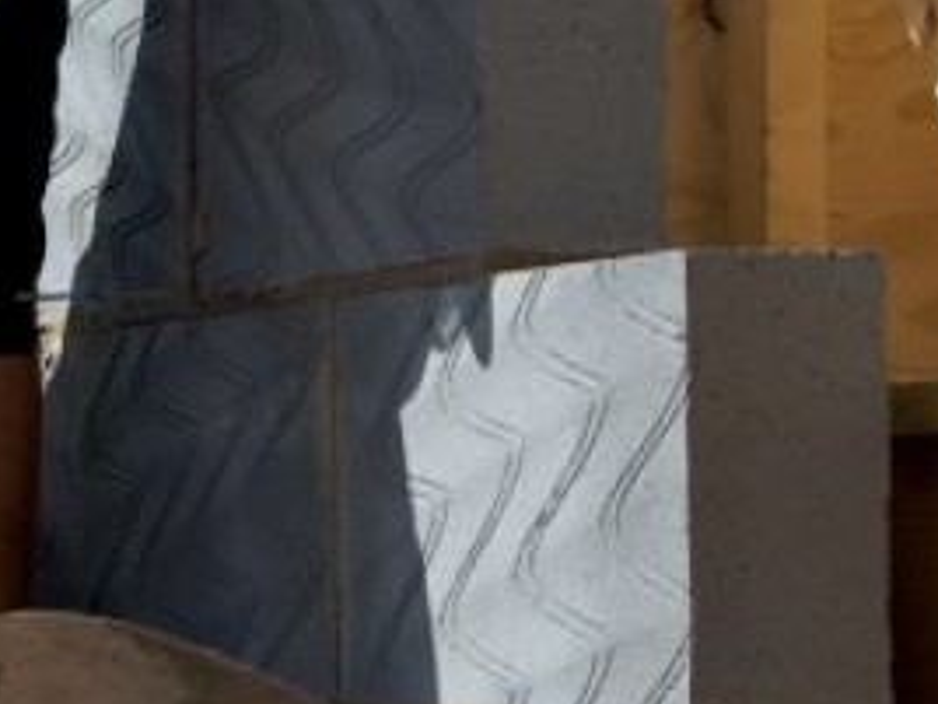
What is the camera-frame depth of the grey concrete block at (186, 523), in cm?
259.0
